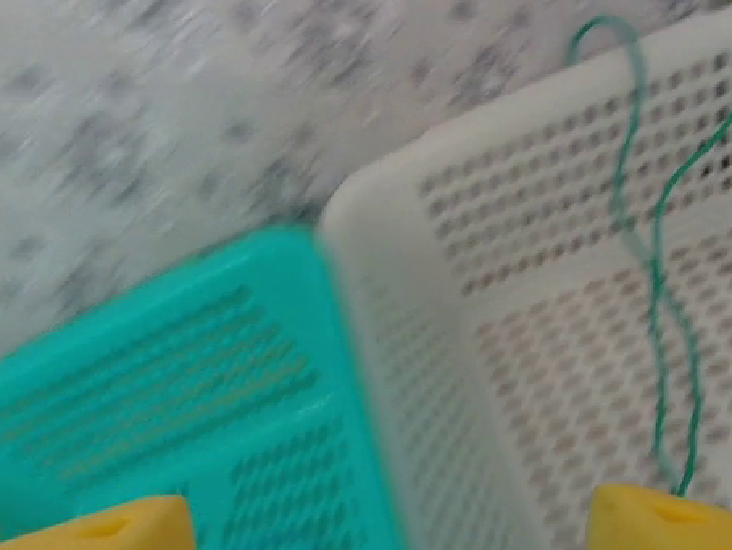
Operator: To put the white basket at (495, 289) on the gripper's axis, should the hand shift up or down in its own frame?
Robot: down
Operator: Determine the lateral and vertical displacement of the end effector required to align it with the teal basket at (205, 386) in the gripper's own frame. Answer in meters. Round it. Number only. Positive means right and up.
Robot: [-0.09, -0.12]
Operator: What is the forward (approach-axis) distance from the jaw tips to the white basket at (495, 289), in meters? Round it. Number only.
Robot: 0.25
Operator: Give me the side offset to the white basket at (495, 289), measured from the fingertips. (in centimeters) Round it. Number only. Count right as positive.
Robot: +6
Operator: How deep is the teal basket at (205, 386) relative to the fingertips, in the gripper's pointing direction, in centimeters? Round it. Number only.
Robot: 21
